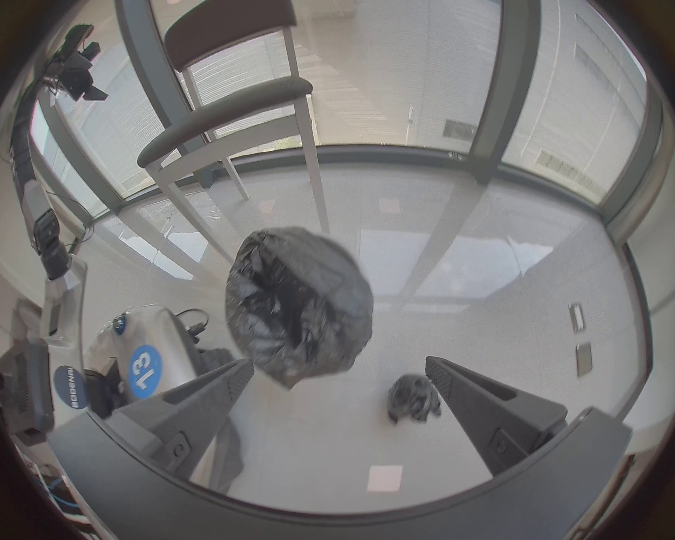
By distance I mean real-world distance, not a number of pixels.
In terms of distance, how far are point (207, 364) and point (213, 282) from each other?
13.16 inches

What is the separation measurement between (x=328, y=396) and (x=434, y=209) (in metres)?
0.694

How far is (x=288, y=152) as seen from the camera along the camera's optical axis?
0.805 meters

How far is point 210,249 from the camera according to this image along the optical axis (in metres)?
0.627

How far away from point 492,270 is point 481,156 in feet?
1.907

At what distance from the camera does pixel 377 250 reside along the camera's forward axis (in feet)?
1.806

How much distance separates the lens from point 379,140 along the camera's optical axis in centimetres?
75.2

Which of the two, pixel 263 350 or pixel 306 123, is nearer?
pixel 263 350

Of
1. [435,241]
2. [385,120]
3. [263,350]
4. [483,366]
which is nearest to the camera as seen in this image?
[263,350]

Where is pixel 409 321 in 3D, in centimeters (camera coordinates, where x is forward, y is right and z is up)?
(43.6, 18.6, -12.9)

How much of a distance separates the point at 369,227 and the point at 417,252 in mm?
179

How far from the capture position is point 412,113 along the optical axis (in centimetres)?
60.6

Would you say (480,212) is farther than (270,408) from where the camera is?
Yes

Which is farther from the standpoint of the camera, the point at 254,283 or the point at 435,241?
the point at 435,241

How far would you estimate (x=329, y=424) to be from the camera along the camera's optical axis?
331 millimetres

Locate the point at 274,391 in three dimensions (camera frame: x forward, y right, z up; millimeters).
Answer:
(376, -152, -294)

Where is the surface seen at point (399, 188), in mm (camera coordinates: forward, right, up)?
(684, 259, 337)

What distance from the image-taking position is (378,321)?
44.6cm

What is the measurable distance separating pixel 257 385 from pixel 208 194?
3.215ft

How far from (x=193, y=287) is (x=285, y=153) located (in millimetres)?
755

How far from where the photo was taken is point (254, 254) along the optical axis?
27.0cm

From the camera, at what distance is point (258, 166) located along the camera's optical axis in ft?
2.735

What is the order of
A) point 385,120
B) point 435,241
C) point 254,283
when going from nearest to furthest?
1. point 254,283
2. point 435,241
3. point 385,120
